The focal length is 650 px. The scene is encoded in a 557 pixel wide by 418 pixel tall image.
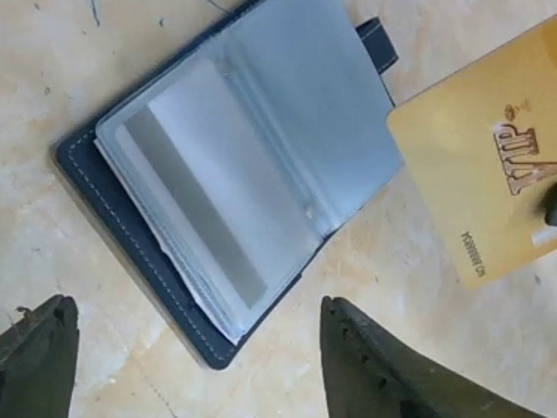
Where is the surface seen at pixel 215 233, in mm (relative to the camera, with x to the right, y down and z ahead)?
(-24, 9, 239)

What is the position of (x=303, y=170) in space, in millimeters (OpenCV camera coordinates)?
(9, -16, 272)

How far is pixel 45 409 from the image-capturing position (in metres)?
0.111

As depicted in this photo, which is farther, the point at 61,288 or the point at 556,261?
the point at 556,261

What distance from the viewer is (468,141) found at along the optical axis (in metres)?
0.167

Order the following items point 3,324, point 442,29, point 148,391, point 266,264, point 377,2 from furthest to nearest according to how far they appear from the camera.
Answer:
point 442,29
point 377,2
point 266,264
point 148,391
point 3,324

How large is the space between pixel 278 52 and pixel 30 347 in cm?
18.7

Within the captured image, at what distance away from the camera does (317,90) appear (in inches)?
10.93

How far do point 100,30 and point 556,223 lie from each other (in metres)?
0.161

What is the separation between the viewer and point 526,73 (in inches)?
6.23

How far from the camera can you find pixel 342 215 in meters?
0.285

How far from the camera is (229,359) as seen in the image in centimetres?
24.4

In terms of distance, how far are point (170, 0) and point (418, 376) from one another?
193mm

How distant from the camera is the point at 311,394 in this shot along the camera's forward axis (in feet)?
0.914

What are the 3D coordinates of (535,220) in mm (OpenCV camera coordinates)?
(72, 3, 192)

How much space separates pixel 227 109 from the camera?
0.249 metres

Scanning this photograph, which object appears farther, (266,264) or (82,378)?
(266,264)

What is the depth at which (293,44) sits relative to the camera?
0.887 feet

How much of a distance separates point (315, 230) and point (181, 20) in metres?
0.101

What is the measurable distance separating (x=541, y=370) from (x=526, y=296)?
4.7 centimetres

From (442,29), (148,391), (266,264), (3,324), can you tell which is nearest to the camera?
(3,324)

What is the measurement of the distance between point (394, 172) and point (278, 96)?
0.071m

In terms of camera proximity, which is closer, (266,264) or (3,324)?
(3,324)
